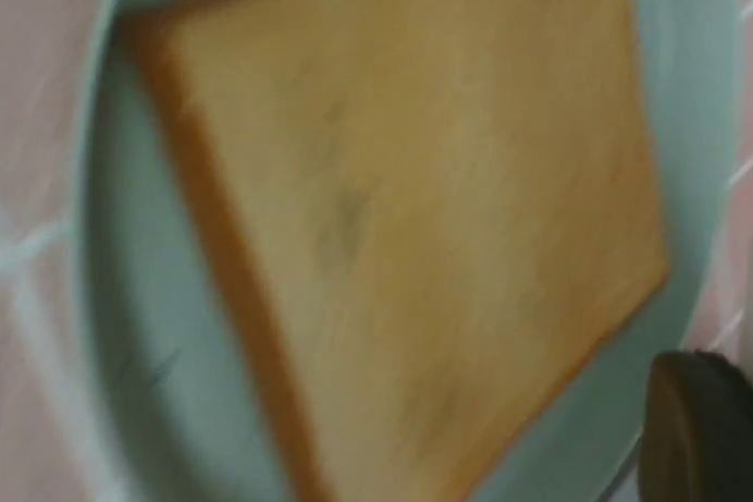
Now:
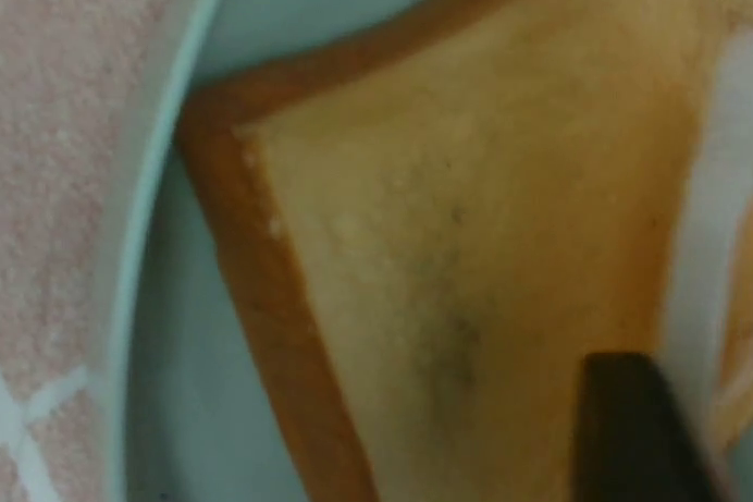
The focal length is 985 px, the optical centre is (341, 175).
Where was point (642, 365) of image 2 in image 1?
on the gripper
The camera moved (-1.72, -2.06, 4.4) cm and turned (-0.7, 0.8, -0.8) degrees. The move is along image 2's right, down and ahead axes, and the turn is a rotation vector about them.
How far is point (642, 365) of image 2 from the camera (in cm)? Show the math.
Match in image 1: it moves with the camera, so can't triangulate
Depth by eye ~ 11.2 cm
